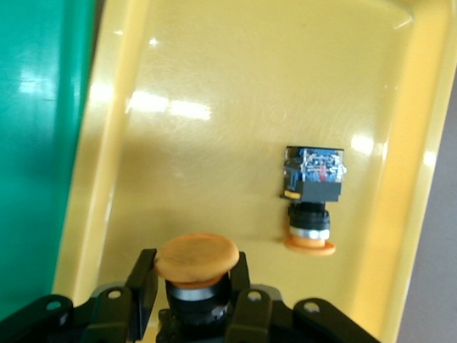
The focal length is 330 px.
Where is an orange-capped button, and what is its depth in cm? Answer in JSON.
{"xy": [196, 259], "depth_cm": 13.5}
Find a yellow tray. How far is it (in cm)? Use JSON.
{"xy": [223, 75], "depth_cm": 23.9}
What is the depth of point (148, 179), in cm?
23.1
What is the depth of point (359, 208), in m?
0.280
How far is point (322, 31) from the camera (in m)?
0.258
